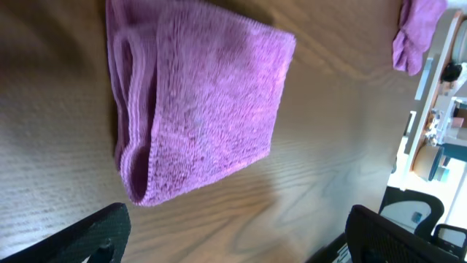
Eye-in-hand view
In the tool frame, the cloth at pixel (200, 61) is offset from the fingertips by 2 cm left, 5 cm up and 6 cm forward.
